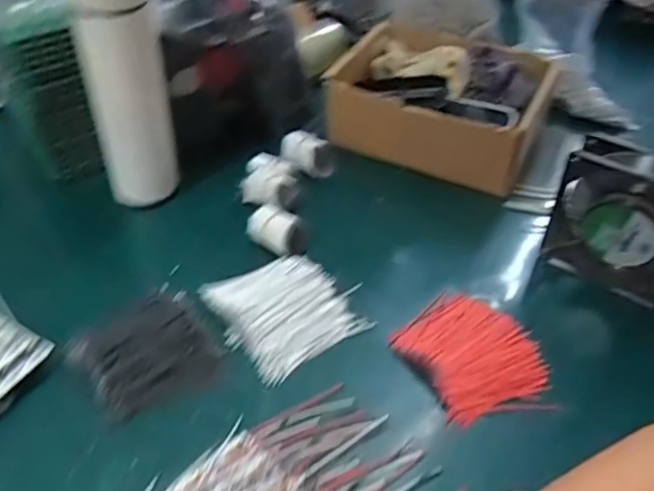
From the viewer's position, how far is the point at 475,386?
0.452 metres

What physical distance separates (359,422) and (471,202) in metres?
0.289

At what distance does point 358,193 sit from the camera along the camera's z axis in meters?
0.648

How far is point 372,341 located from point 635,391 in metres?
0.299

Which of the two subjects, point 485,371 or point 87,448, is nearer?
point 87,448

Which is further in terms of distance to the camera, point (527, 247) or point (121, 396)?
point (527, 247)

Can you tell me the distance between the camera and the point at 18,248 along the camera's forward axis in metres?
0.753

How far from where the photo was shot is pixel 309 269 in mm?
520

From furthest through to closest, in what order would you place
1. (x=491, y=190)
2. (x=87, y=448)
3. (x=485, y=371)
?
1. (x=491, y=190)
2. (x=485, y=371)
3. (x=87, y=448)

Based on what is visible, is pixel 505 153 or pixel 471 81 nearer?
pixel 505 153

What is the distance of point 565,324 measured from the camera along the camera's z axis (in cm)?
58.2

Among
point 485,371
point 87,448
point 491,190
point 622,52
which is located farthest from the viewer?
point 622,52

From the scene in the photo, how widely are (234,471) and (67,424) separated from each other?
0.412 feet

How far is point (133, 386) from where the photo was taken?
0.442 meters

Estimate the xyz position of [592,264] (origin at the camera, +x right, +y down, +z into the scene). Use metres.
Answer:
(0.233, 0.017, 0.527)

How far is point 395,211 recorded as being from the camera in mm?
638

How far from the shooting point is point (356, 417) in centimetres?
43.2

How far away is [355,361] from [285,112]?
314 millimetres

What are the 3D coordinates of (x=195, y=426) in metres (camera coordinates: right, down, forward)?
(-0.095, 0.130, 0.435)

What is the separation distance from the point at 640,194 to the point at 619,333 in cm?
14.5

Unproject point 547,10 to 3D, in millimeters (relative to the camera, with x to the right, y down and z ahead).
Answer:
(315, -335, 861)

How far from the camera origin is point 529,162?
774mm

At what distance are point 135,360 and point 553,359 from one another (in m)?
0.407
